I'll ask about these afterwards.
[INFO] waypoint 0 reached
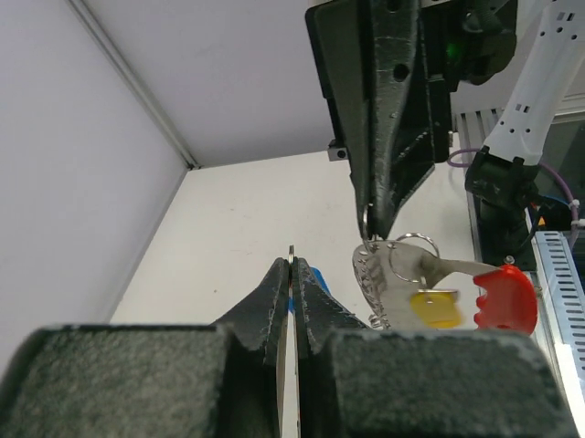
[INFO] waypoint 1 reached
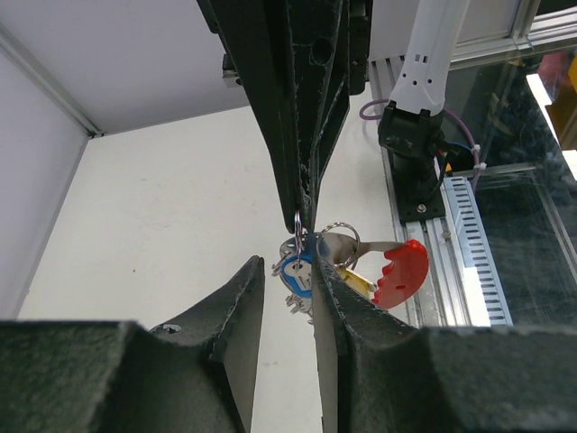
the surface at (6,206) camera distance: 696 millimetres.
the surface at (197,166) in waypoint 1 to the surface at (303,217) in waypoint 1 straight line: 615 millimetres.
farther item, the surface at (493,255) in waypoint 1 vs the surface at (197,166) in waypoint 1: The surface at (197,166) in waypoint 1.
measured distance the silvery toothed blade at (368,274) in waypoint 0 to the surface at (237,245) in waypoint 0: 606 millimetres.
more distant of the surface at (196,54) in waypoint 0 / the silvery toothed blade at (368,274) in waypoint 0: The surface at (196,54) in waypoint 0.
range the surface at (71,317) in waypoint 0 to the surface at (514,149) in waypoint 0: 821 millimetres.
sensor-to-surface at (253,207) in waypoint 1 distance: 648 millimetres.
